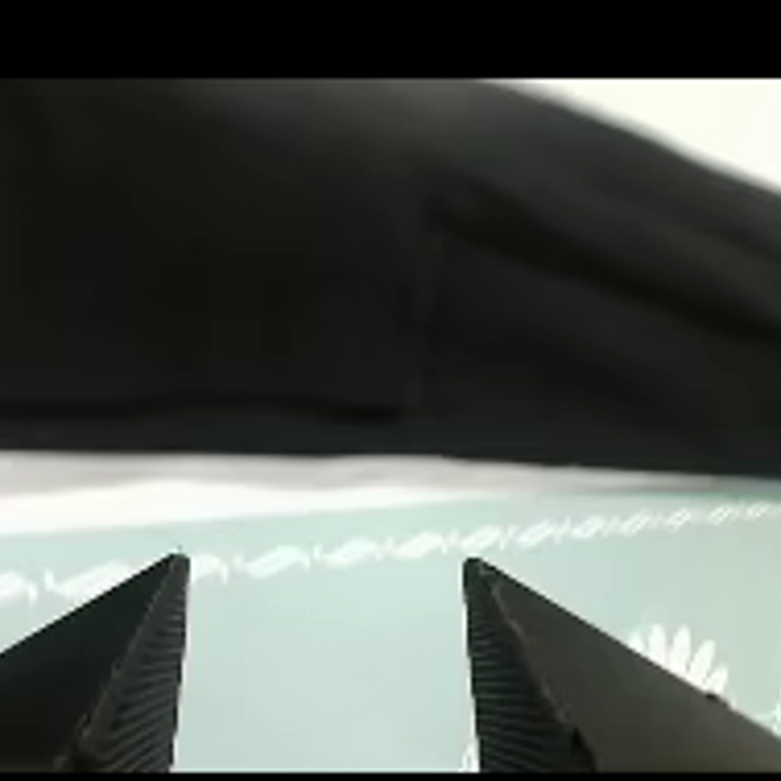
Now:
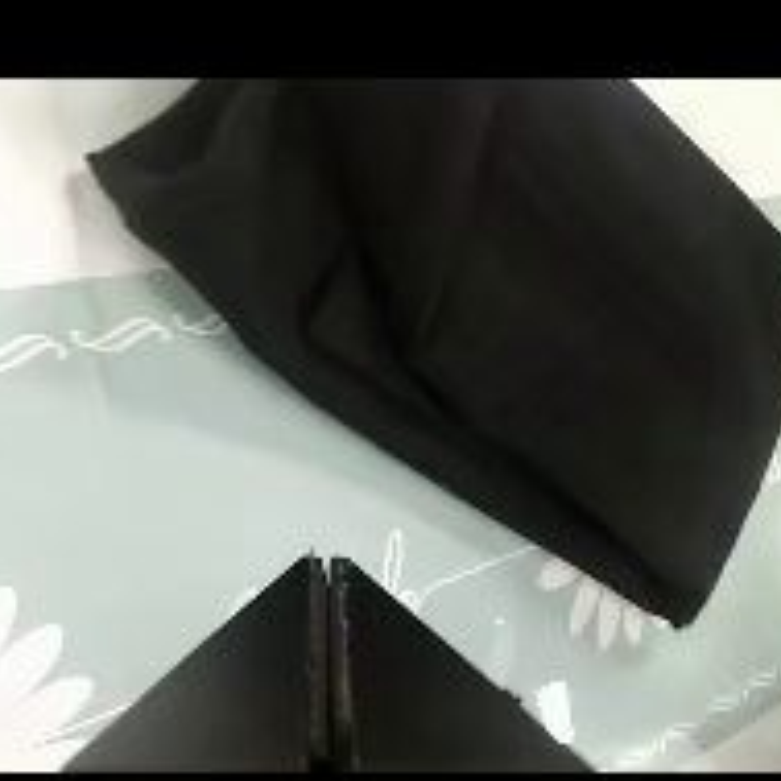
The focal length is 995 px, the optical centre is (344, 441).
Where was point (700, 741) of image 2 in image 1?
out of view
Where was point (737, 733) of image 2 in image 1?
out of view
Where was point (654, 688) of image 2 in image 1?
out of view
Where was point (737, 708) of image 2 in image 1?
out of view
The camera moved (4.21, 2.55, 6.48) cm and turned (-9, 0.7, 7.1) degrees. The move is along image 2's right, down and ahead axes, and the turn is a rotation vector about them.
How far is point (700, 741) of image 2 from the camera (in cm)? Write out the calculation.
Same point in image 1: out of view, so can't triangulate
Depth: about 47.7 cm
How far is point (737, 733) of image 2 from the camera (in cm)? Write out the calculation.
Same point in image 1: out of view, so can't triangulate
Depth: about 49.5 cm
